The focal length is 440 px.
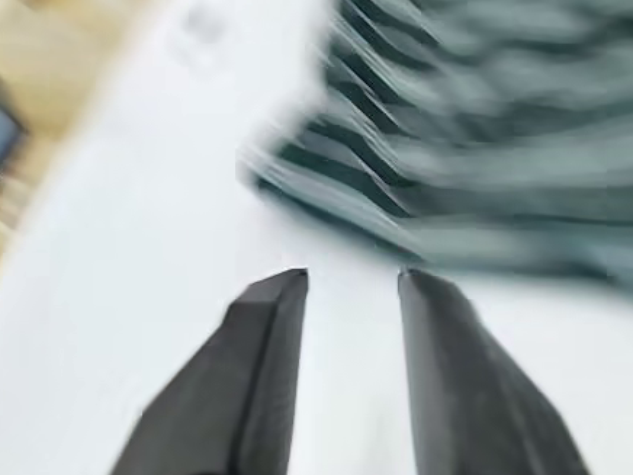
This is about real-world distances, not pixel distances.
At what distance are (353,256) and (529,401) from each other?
135 millimetres

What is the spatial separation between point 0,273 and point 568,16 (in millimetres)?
460

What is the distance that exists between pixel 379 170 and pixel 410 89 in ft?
0.162

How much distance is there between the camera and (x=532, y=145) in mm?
169

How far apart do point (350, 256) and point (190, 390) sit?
0.452ft

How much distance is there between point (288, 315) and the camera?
0.253 feet

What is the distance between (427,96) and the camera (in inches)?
8.30

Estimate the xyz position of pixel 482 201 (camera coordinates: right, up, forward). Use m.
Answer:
(0.066, 0.014, 0.170)

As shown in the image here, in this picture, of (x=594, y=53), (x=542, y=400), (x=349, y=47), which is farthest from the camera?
(x=349, y=47)

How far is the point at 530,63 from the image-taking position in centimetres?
18.9

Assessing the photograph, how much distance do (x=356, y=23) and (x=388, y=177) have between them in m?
0.116

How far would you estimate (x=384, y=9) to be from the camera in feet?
0.827

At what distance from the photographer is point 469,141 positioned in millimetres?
187

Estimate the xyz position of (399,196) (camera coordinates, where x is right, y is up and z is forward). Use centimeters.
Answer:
(3.7, 1.8, 19.2)

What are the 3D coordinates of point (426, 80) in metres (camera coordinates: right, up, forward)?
(0.055, 0.078, 0.216)

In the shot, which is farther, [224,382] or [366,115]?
[366,115]

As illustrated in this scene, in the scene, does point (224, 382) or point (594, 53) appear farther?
point (594, 53)

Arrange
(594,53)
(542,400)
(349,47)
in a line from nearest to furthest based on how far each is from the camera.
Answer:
(542,400), (594,53), (349,47)

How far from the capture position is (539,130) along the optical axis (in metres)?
0.171

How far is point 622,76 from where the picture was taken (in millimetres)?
161

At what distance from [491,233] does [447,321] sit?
0.104 meters

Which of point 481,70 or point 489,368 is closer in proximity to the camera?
point 489,368

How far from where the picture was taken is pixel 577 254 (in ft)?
0.474
